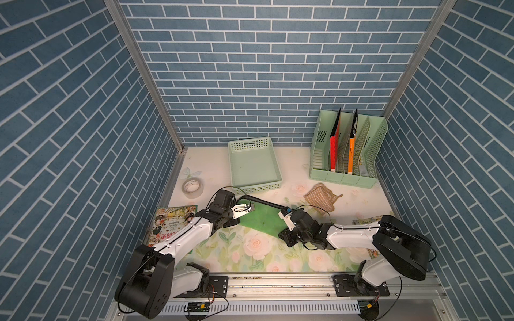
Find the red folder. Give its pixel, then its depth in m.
(333, 142), 0.888 m
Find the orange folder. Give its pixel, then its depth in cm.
(352, 138), 84.7 cm
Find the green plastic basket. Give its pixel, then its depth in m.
(254, 168), 1.127 m
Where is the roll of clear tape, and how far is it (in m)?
(193, 188), 1.030 m
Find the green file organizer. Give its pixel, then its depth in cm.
(349, 145), 86.7 cm
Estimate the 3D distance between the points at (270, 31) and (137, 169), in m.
0.801
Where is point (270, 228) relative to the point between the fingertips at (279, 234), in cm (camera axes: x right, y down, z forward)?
-3.9, -2.3, 1.2
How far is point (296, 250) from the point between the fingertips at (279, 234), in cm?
9.6
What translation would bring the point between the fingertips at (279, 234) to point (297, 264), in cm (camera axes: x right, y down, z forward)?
7.1, 9.9, -6.3
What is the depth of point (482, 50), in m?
0.604
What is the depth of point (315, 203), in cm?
96.5
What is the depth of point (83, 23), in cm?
60.7
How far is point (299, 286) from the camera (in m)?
0.767
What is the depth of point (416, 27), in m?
0.783
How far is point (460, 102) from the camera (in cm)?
67.7
